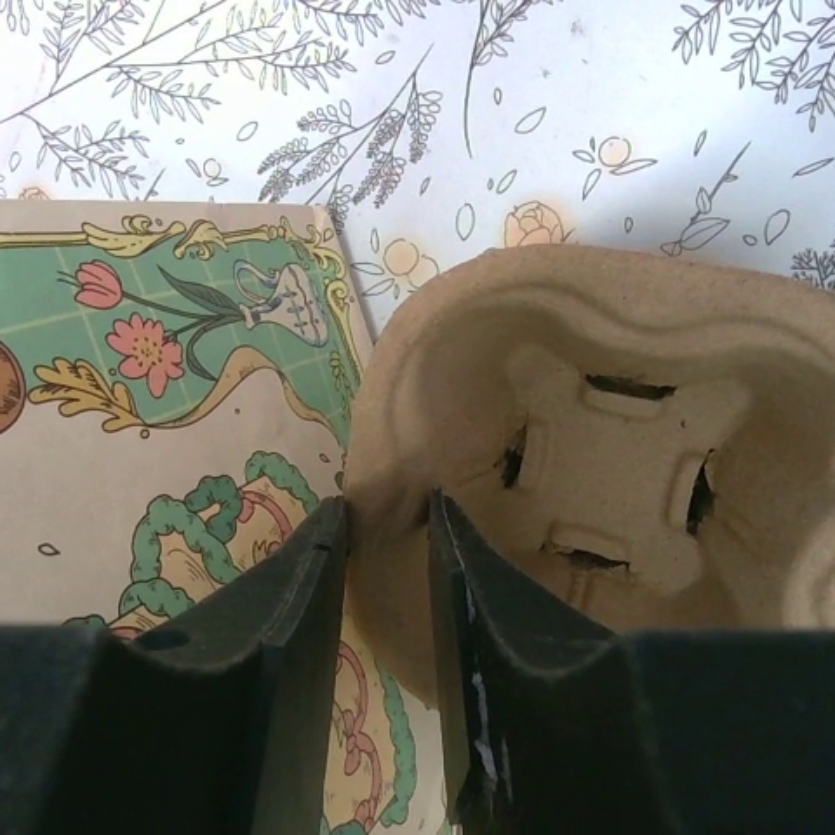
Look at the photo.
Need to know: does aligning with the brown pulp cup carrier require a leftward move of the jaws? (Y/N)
N
